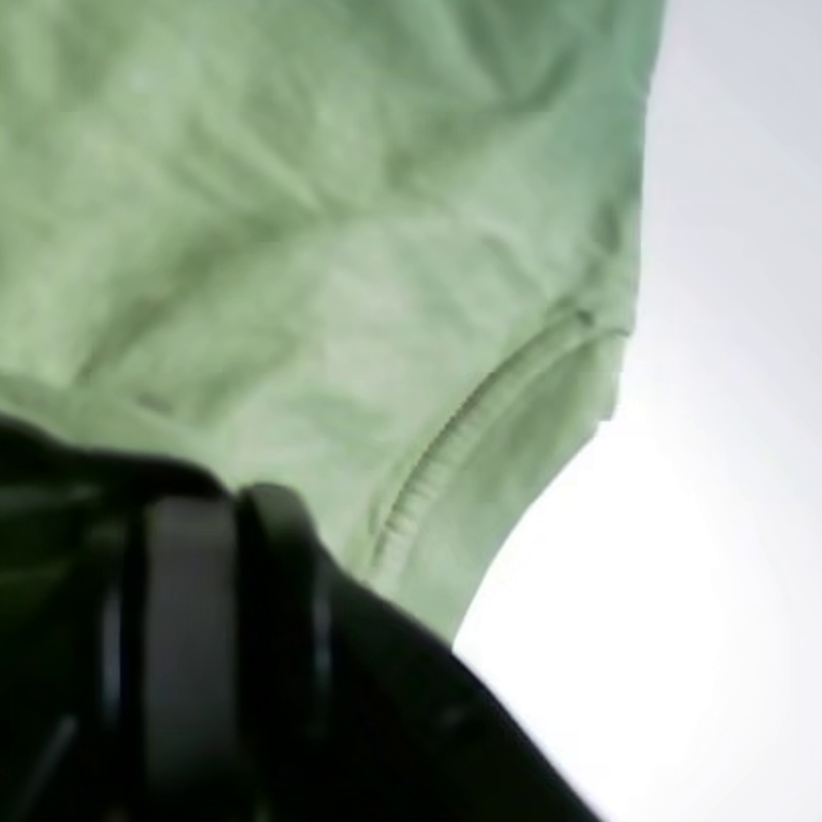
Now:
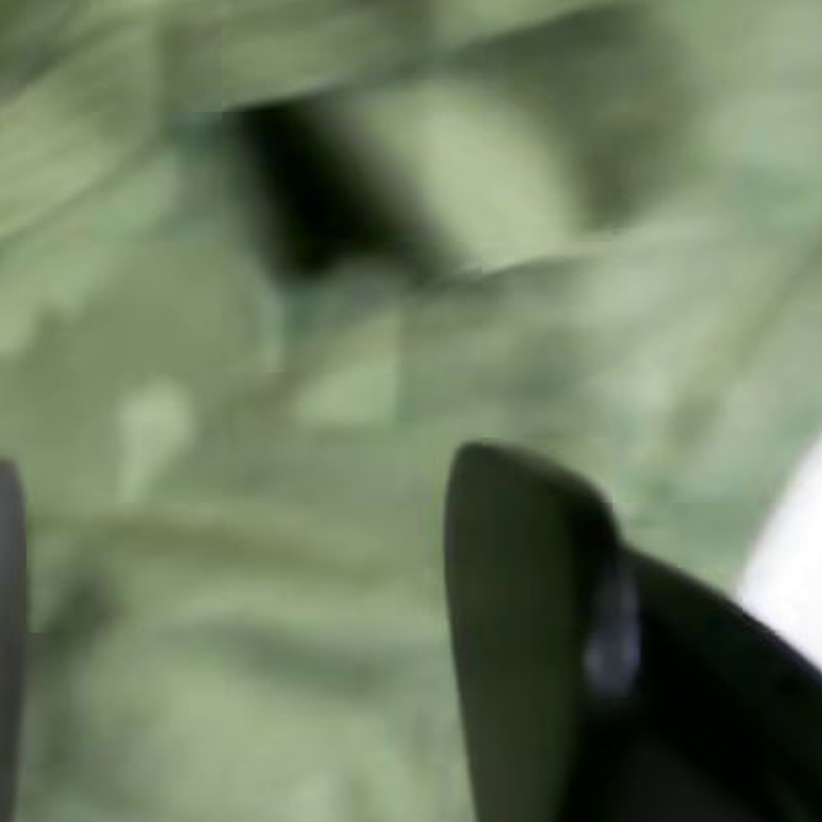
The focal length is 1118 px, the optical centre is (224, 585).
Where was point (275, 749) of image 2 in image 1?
out of view
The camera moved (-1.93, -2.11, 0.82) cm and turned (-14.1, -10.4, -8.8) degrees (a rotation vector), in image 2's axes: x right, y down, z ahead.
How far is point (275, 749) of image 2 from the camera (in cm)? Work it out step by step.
In image 1: out of view, so can't triangulate
Estimated depth: about 20.5 cm
